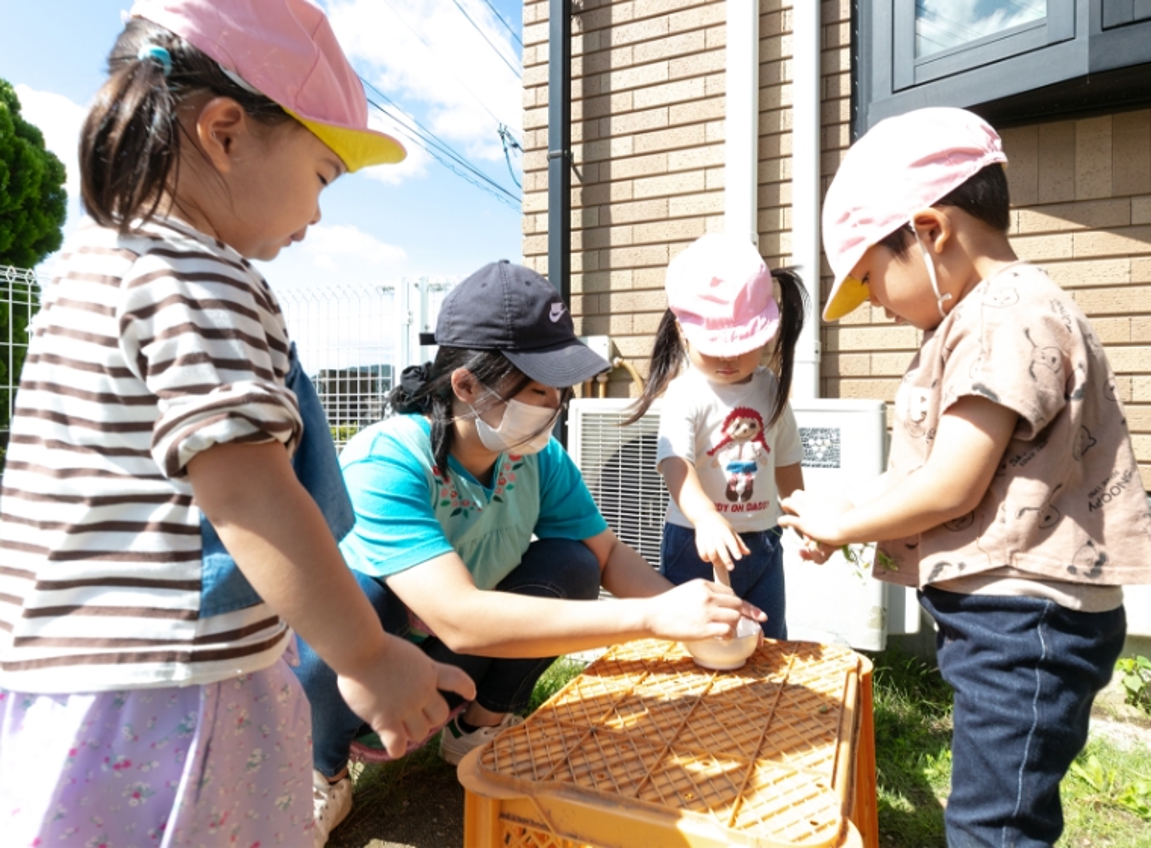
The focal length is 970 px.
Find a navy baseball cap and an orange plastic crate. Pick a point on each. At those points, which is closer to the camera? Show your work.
Navy baseball cap: pixel (517, 324), depth ≈ 124.7 cm
Orange plastic crate: pixel (686, 756), depth ≈ 98.1 cm
Compare the depths: 98.1 < 124.7
Closer to the camera: orange plastic crate
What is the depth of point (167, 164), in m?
0.78
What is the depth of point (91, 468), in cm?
76.2
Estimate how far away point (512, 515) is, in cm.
143.3
